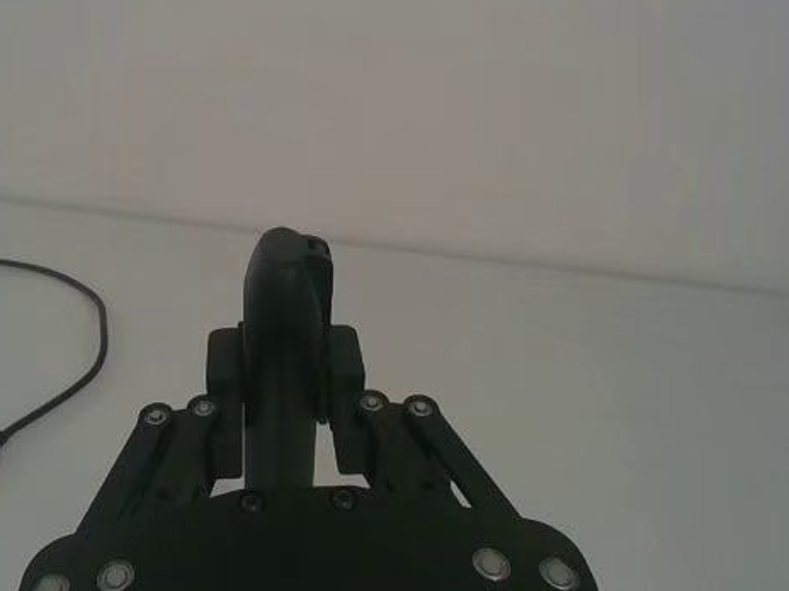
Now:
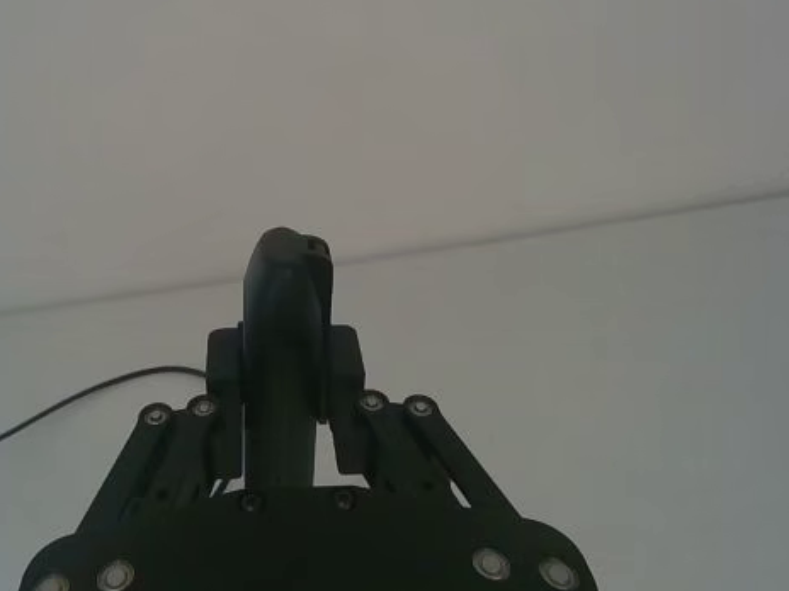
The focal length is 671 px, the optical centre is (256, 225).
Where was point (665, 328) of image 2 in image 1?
[554, 351]
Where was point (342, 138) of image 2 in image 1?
[303, 99]
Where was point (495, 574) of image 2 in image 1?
on the gripper
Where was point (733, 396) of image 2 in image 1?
[607, 416]
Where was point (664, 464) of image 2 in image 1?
[541, 455]
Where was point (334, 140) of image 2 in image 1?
[294, 97]
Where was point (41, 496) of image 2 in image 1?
out of view
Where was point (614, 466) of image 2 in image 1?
[497, 447]
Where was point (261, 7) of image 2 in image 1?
out of view
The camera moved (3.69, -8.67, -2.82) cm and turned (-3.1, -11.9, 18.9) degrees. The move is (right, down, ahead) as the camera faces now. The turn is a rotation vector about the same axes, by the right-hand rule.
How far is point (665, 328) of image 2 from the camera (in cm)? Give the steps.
In image 1: (554, 351)
Lens distortion: small
Corrected for the turn = (554, 351) rotated by (3.1, 11.9, -18.9) degrees = (760, 188)
Parallax in y = 188 - 328 = -140 px
Pixels from centre = 188 - 225 = -37 px
Depth = (focal length * move down - pixels from centre * move ahead) / parallax = (671 * (-8.67) - (-37) * (-2.82)) / (-140) = (-5817.57 - 104.34) / (-140) = -5921.91 / (-140) = 42.3 cm
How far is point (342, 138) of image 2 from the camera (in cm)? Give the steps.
In image 1: (303, 99)
Lens distortion: small
Corrected for the turn = (303, 99) rotated by (3.1, 11.9, -18.9) degrees = (394, 25)
Parallax in y = 25 - 138 = -113 px
Pixels from centre = 25 - 225 = -200 px
Depth = (focal length * move down - pixels from centre * move ahead) / parallax = (671 * (-8.67) - (-200) * (-2.82)) / (-113) = (-5817.57 - 564) / (-113) = -6381.57 / (-113) = 56.5 cm
